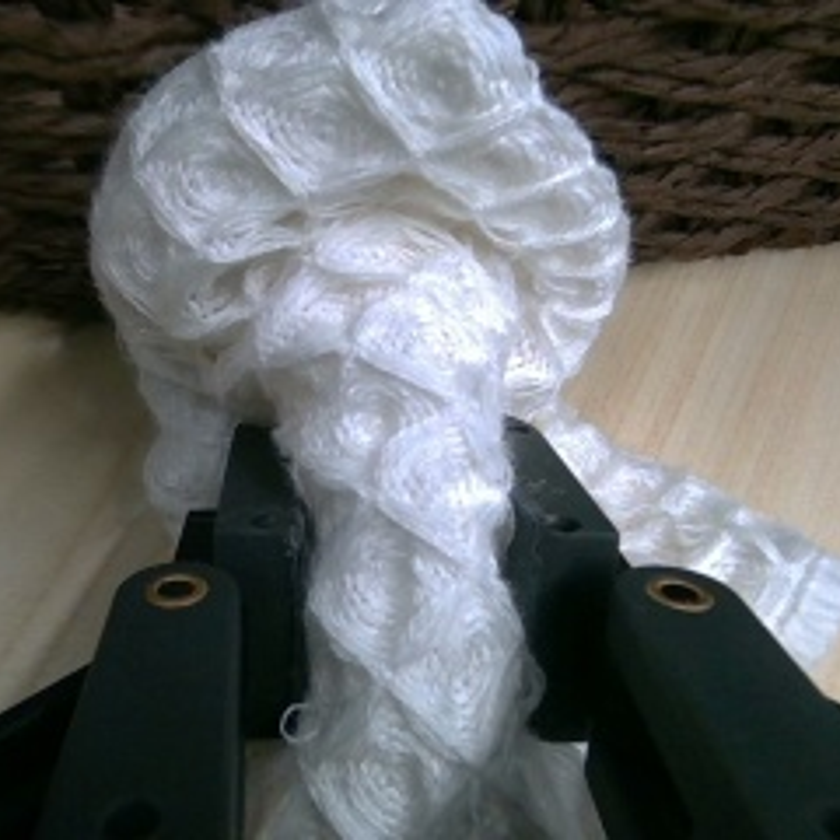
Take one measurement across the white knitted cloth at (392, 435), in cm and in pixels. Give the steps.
Actual size: about 6.9 cm
Opposite edges: (175, 72), (538, 679)
Size in pixels = sqrt((538 - 175)^2 + (679 - 72)^2) = 707 px
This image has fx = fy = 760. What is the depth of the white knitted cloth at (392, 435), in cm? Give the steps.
Depth = focal length * actual size / size in pixels = 760 * 6.9 / 707 = 7.4 cm
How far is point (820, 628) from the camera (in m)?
0.092
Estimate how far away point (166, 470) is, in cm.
9.8
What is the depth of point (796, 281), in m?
0.155
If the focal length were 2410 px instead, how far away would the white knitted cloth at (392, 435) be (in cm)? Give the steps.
Depth = focal length * actual size / size in pixels = 2410 * 6.9 / 707 = 23.5 cm
